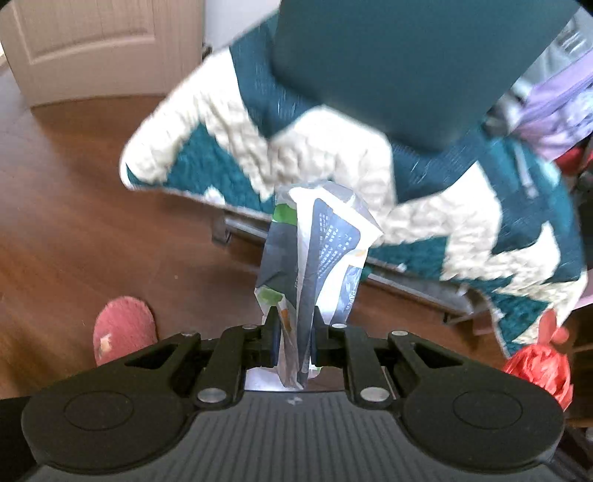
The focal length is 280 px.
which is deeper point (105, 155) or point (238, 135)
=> point (105, 155)
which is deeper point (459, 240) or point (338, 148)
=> point (459, 240)
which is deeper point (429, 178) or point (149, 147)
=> point (149, 147)
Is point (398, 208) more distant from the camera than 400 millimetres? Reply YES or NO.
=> NO
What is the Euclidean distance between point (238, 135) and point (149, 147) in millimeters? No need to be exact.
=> Around 101 millimetres, point to point.
